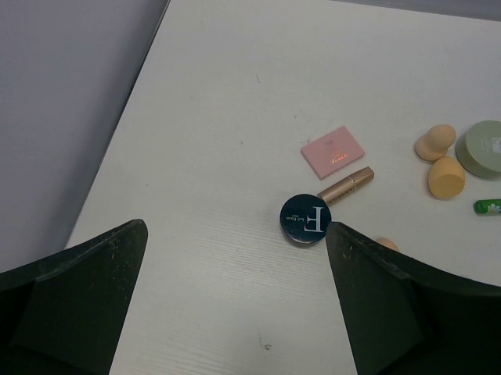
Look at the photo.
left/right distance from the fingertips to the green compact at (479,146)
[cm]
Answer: right by 30.5 cm
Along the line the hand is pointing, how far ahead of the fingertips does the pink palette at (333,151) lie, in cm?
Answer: 23.0 cm
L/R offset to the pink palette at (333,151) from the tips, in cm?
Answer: right by 12.3 cm
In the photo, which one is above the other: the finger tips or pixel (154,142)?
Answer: pixel (154,142)
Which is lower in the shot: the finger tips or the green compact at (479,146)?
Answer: the finger tips
